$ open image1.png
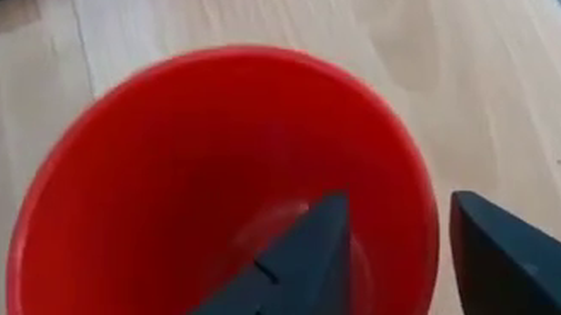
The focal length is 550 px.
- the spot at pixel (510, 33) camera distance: 0.218 m
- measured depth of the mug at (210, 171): 0.155 m
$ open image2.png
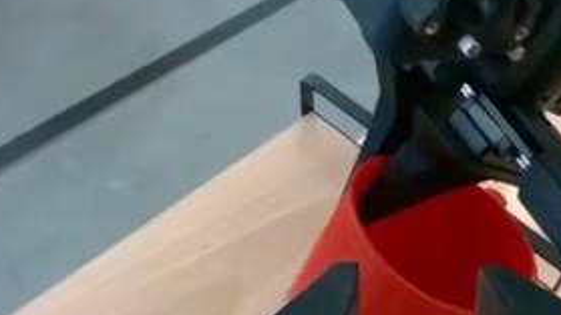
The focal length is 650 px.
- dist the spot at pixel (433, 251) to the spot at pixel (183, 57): 1.699 m
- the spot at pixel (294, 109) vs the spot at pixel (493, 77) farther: The spot at pixel (294, 109)
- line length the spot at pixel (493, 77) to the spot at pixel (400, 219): 0.088 m
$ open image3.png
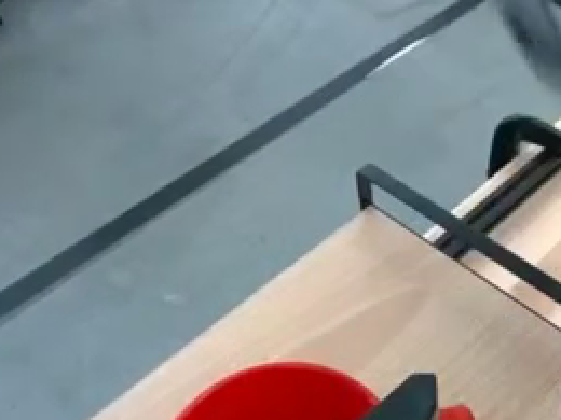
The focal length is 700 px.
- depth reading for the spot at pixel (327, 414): 0.273 m
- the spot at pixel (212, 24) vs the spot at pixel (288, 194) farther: The spot at pixel (212, 24)
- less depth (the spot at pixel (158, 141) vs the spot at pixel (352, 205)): The spot at pixel (352, 205)
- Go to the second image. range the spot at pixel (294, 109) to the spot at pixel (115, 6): 0.707 m
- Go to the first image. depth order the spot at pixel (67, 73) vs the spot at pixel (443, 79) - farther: The spot at pixel (67, 73)
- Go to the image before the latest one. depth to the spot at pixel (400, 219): 0.291 m
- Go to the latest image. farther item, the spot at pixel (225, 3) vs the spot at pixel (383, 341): The spot at pixel (225, 3)
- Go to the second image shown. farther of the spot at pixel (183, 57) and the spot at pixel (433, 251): The spot at pixel (183, 57)
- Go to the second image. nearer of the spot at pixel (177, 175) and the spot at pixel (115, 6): The spot at pixel (177, 175)
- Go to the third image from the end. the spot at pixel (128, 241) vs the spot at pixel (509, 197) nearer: The spot at pixel (128, 241)
